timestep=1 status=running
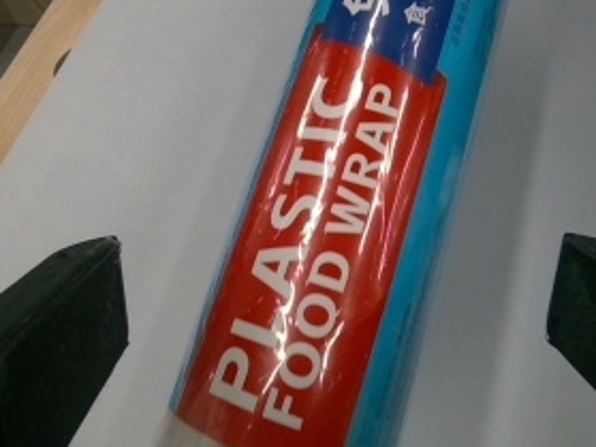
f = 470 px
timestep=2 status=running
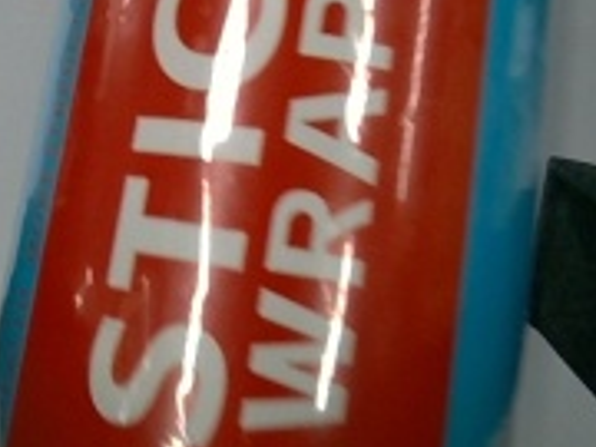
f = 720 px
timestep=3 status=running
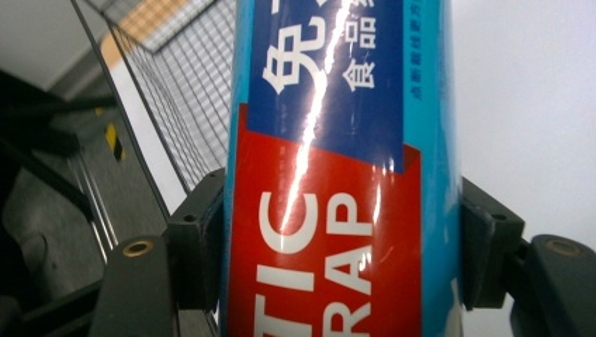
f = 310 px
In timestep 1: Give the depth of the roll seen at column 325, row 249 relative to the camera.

10.9 cm

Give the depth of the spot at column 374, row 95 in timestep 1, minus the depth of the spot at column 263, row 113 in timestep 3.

5.2 cm

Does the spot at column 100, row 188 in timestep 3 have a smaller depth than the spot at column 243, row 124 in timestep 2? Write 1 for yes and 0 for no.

0

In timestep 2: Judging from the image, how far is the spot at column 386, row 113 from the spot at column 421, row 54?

0.8 cm

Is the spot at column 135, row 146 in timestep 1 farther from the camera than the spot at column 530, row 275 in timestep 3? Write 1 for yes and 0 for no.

1

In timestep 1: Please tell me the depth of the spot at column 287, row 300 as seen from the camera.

10.7 cm

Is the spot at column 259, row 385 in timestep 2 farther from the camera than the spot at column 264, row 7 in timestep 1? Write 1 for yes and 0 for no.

0

